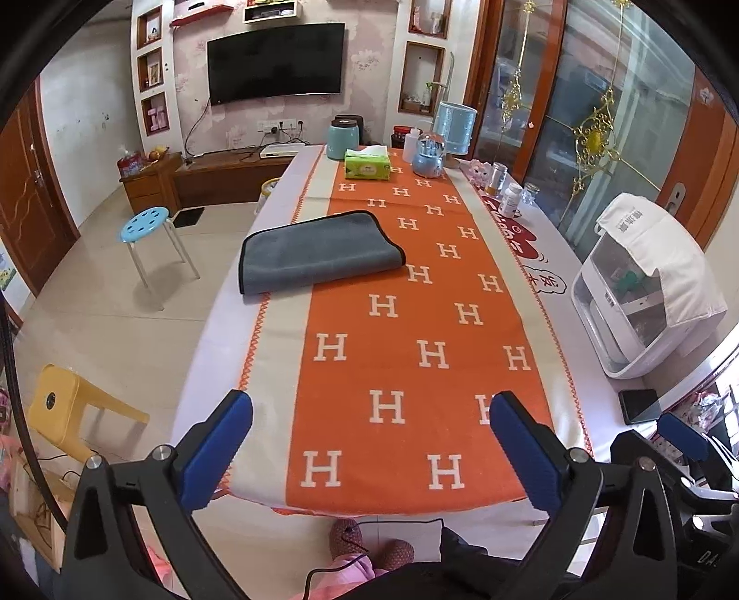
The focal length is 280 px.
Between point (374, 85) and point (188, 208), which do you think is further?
point (188, 208)

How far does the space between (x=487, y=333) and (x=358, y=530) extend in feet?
2.68

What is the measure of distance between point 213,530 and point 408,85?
288.5 centimetres

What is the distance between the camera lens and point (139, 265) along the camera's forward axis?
1198mm

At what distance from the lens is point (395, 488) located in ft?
0.94

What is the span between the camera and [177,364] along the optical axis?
1139 millimetres

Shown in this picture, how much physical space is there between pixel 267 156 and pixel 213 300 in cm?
118.7

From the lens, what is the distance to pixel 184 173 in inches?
68.85

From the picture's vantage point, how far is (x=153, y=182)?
1.62 m

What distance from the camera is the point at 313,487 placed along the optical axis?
27.7cm

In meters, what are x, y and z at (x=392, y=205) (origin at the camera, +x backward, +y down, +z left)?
(-0.684, -0.270, -0.061)

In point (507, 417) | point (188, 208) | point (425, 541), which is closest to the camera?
point (507, 417)

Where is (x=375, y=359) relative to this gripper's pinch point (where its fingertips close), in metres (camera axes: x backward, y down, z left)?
(-0.268, 0.031, -0.010)

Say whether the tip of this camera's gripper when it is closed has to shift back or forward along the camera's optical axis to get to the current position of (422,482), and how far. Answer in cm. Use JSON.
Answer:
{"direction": "forward", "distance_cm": 16.0}

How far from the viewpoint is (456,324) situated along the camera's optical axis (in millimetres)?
452

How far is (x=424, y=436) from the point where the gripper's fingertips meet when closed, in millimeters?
244

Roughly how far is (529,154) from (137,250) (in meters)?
2.54

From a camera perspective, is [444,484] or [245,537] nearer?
[444,484]

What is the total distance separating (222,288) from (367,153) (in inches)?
23.27

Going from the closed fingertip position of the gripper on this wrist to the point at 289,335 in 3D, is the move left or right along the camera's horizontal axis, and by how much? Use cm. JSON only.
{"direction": "left", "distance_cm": 11.6}

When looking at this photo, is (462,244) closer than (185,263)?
Yes

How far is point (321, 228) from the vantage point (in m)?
0.58

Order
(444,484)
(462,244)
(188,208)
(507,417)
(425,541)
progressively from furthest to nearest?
(188,208) > (425,541) > (462,244) > (444,484) > (507,417)

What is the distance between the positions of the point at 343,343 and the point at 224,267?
4.850ft

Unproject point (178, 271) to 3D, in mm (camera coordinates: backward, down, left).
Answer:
(-1519, -262, 1222)

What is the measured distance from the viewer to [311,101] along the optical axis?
177.6 centimetres

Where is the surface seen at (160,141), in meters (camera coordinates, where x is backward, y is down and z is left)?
(-1.667, -1.527, 1.851)
